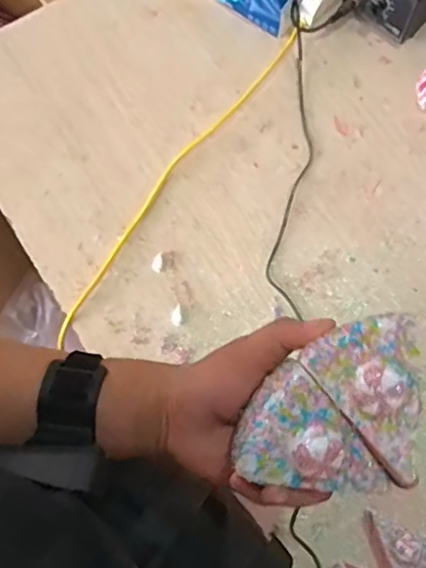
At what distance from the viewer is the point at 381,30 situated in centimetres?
90.3

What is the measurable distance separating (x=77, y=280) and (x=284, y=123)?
36.7cm

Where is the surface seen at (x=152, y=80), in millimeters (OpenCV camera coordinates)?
(-86, -292, 891)

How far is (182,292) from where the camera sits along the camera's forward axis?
80.5 centimetres

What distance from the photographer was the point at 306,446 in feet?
0.990

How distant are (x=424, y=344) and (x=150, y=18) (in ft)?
2.031

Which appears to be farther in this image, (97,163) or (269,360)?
(97,163)

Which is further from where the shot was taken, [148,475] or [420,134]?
[420,134]

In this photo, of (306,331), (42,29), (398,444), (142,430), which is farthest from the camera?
(42,29)

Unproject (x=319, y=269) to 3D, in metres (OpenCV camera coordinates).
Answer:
(0.145, -0.019, 0.809)

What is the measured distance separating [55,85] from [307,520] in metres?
0.677

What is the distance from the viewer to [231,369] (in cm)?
35.1

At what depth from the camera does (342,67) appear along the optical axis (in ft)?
2.904

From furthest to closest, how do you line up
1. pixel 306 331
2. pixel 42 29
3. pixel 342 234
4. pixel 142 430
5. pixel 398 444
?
pixel 42 29
pixel 342 234
pixel 142 430
pixel 306 331
pixel 398 444

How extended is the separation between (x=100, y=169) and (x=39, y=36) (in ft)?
0.796

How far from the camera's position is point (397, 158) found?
84.1 centimetres

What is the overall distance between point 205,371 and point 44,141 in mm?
579

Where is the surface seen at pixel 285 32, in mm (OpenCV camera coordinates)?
(106, -363, 880)

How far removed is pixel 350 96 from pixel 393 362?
0.656 m

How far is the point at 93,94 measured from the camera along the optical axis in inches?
34.32

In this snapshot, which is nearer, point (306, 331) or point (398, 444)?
point (398, 444)

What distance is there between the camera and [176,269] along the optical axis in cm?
81.6

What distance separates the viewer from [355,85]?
87.5 cm
